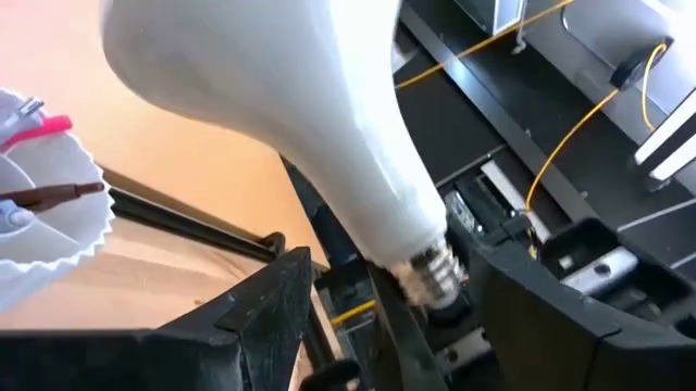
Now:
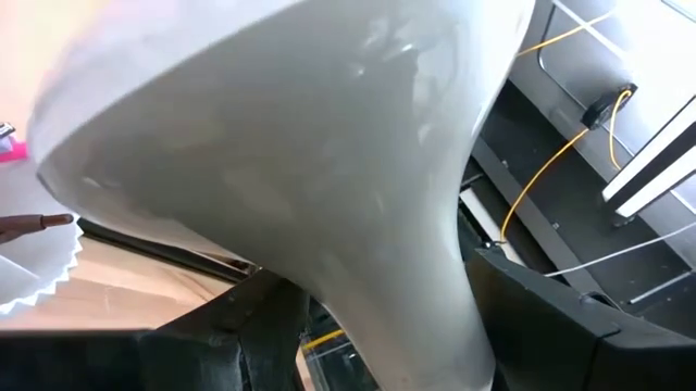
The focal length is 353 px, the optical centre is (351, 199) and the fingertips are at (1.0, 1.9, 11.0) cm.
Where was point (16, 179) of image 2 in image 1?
[50, 153]
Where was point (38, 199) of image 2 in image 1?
[72, 169]
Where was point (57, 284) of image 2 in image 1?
[95, 247]
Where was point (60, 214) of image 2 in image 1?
[92, 183]
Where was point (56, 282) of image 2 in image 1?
[94, 245]
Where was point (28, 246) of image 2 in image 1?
[66, 214]
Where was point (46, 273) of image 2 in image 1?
[84, 238]
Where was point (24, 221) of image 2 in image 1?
[59, 190]
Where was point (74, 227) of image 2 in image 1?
[106, 196]
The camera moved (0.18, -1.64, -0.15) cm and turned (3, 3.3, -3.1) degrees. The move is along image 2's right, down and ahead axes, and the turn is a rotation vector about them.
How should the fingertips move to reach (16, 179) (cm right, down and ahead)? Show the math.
Match in image 1: (50, 153)
Lens distortion: small
Corrected for the turn = (50, 153) rotated by (-3, -3.3, 3.1) degrees = (18, 152)
Shift in y = 152 − 179 = -27 px
Pixels from centre = 152 − 199 = -47 px
Depth = (focal length × move down − pixels from centre × move ahead) / shift = (353 × (-1.64) − (-47) × (-0.15)) / (-27) = (-578.92 − 7.05) / (-27) = -585.97 / (-27) = 21.7 cm
Right of the camera ≈ -20.8 cm
Down from the camera ≈ -1.2 cm
Offset = (right, down, depth) − fingertips = (-20.8, -1.2, 21.7) − (1.0, 1.9, 11.0) = (-21.8, -3.1, 10.7) cm
Would closing now pinch that exact spot? no
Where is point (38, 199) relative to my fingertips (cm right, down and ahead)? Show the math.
Match in image 1: (72, 169)
Lens distortion: small
Corrected for the turn = (72, 169) rotated by (-3, -3.3, 3.1) degrees = (40, 170)
Shift in y = 170 − 199 = -29 px
Pixels from centre = 170 − 199 = -29 px
Depth = (focal length × move down − pixels from centre × move ahead) / shift = (353 × (-1.64) − (-29) × (-0.15)) / (-29) = (-578.92 − 4.35) / (-29) = -583.27 / (-29) = 20.1 cm
Right of the camera ≈ -18.0 cm
Down from the camera ≈ 0.0 cm
Offset = (right, down, depth) − fingertips = (-18.0, 0.0, 20.1) − (1.0, 1.9, 11.0) = (-19.0, -1.9, 9.1) cm
Would closing now pinch that exact spot? no
